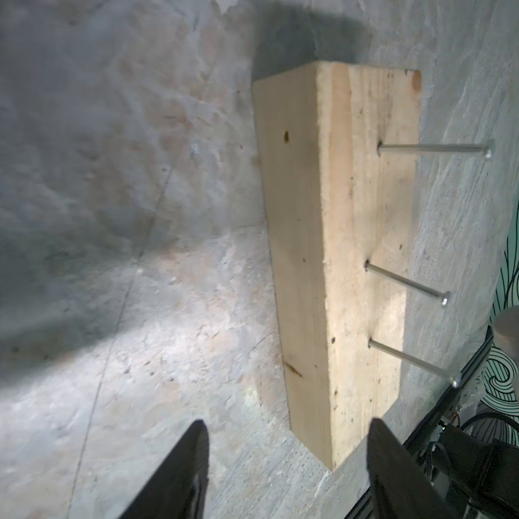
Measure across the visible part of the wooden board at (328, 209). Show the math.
Actual size ≈ 19.5 cm
Opposite edges: (314, 454), (338, 63)
Size in pixels = √((338 − 314)² + (454 − 63)²) = 392 px
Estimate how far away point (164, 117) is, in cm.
10.7
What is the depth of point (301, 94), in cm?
10.8
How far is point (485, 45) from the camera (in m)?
0.277
